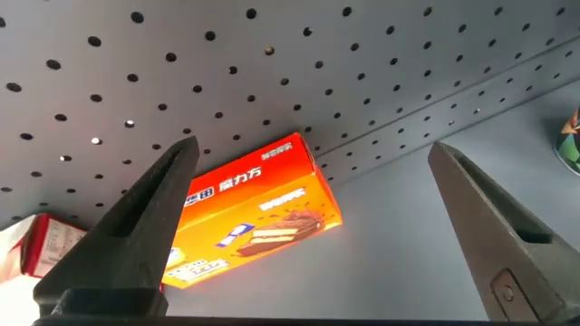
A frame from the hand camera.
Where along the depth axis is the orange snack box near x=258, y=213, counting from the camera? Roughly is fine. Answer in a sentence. The camera is 8 inches from the orange snack box near x=258, y=213.
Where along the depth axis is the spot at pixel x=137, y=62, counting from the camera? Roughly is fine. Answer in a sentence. The camera is 6 inches from the spot at pixel x=137, y=62.
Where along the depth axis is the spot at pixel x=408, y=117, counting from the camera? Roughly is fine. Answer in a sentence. The camera is 10 inches from the spot at pixel x=408, y=117.
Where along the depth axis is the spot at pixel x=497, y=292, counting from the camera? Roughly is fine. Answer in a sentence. The camera is 3 inches from the spot at pixel x=497, y=292.
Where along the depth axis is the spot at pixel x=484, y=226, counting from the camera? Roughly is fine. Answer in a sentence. The camera is 4 inches from the spot at pixel x=484, y=226.
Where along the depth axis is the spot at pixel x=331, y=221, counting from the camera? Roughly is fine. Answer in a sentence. The camera is 10 inches from the spot at pixel x=331, y=221.
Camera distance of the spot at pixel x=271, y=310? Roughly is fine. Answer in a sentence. Its depth is about 10 inches.
